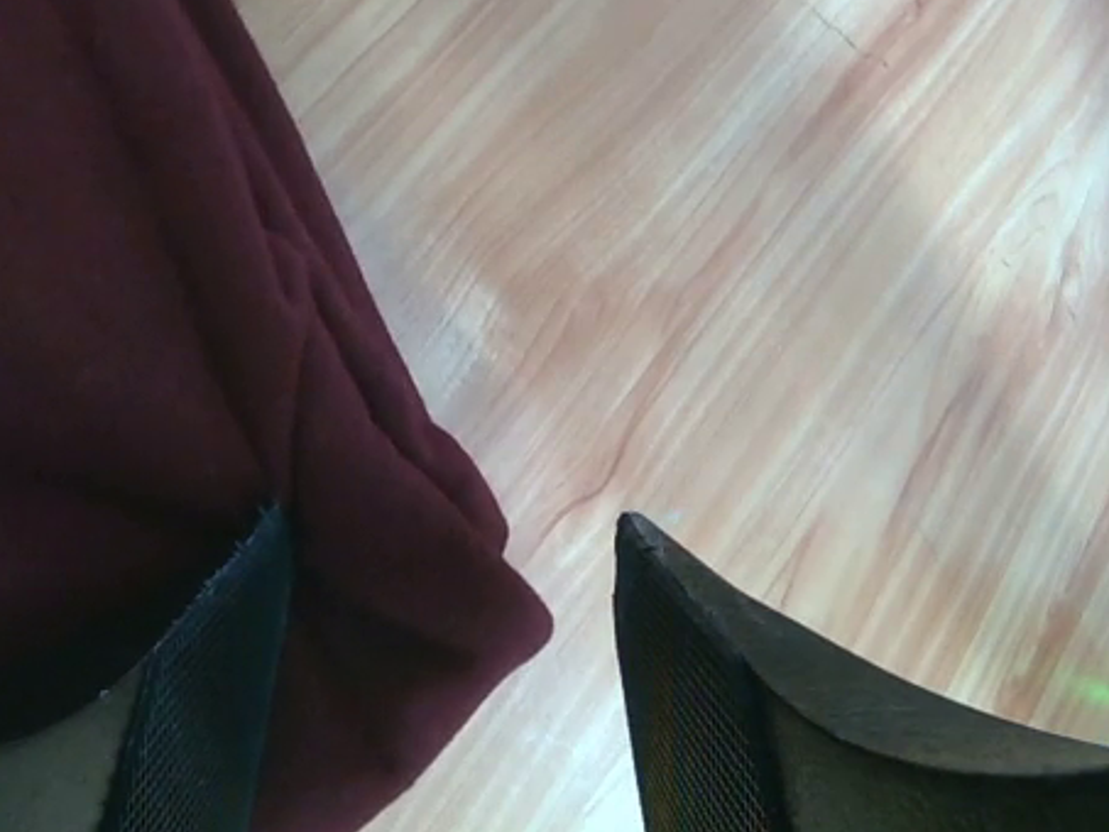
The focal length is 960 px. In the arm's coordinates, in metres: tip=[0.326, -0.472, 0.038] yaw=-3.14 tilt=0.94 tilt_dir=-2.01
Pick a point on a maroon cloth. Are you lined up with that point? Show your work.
Maroon cloth: at (15, 312)
Going straight down, the gripper lands at: (429, 543)
Error right in the picture ~ -0.061 m
Error up in the picture ~ 0.035 m
Picture right, in the arm's axes = (cos(yaw), sin(yaw)) = (cos(-3.14), sin(-3.14)) = (-1.000, -0.002)
Picture up, in the arm's axes = (-sin(yaw), cos(yaw)) = (0.002, -1.000)
Move = error right * picture right + error up * picture up = -0.061 * (-1.000, -0.002) + 0.035 * (0.002, -1.000) = (0.061, -0.035) m
New position = tip + move = (0.326, -0.472) + (0.061, -0.035) = (0.387, -0.507) m
Distance to move = sqrt(0.061**2 + (-0.035)**2) = 0.070 m
Lined up (within 0.02 m)? 0.070 >= 0.02, so no
